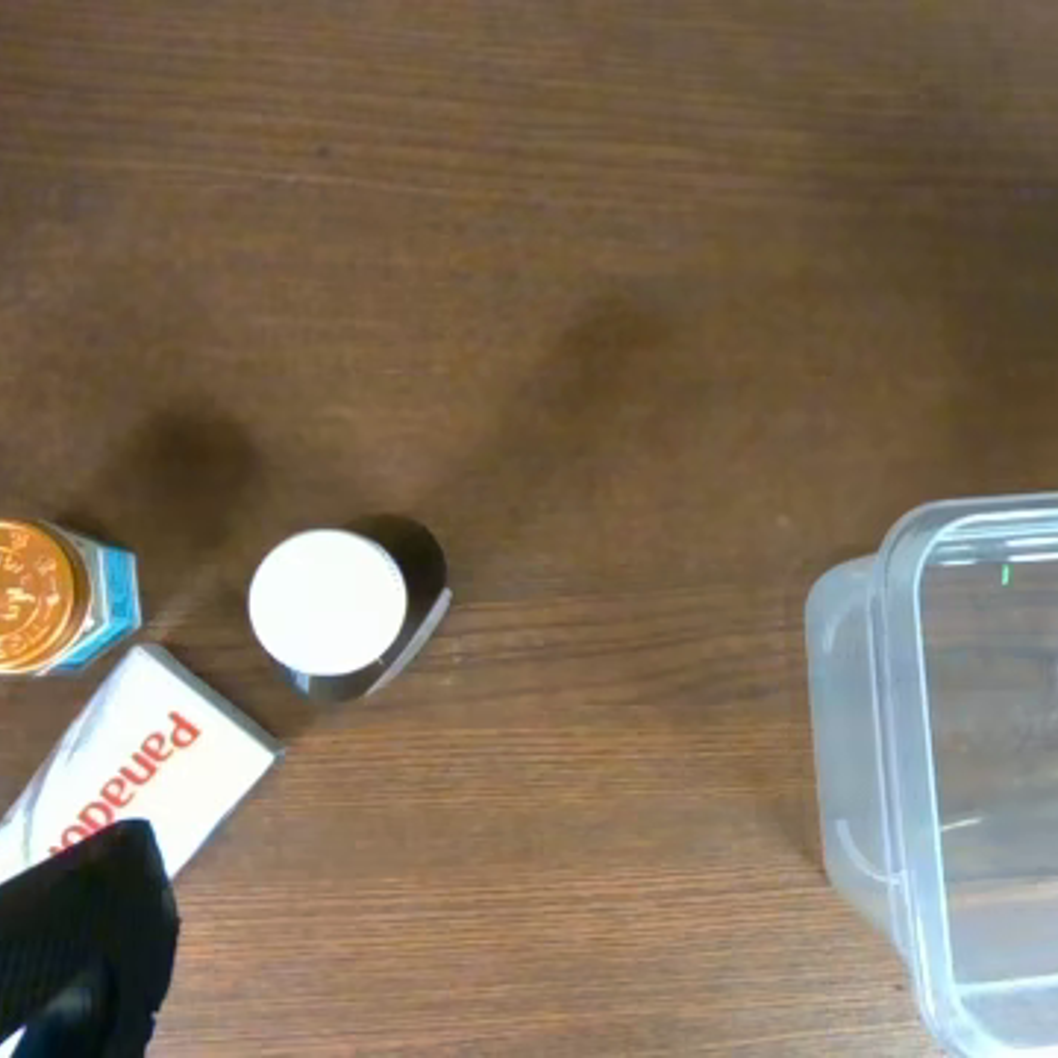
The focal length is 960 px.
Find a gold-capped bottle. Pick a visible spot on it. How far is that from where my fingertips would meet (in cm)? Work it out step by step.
Where the fingertips would meet: at (631, 868), depth ≈ 9.5 cm
Gold-capped bottle: at (1, 598), depth ≈ 23.8 cm
Forward = object depth - fingertip depth = 23.8 - 9.5 = 14.3 cm
Right of the fingertips ≈ -16.0 cm
Down from the fingertips ≈ -1.7 cm
Distance = √(forward² + right² + down²) = √(14.3² + (-16.0)² + (-1.7)²) = 21.5 cm
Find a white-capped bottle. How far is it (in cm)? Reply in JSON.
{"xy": [327, 601], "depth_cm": 19.4}
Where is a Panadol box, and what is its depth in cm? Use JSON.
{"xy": [110, 780], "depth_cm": 25.7}
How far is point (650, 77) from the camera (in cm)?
33.8
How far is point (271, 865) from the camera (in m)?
0.29
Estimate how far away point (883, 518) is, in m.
0.33
